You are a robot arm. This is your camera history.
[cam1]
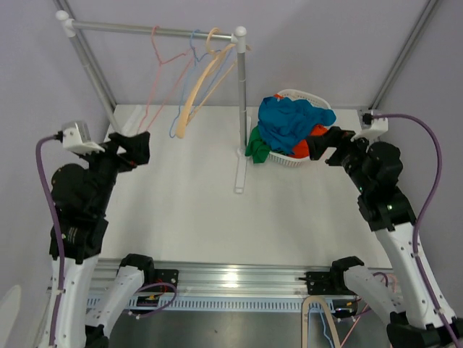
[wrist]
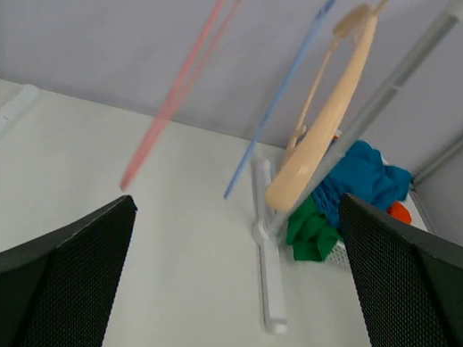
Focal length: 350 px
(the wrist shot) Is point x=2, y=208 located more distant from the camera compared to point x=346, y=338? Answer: No
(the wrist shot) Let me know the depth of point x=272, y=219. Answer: 65.3 cm
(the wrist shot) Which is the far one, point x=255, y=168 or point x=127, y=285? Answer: Point x=255, y=168
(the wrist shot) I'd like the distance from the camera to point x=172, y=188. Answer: 67.5 cm
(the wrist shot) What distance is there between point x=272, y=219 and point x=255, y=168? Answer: 16.6 cm
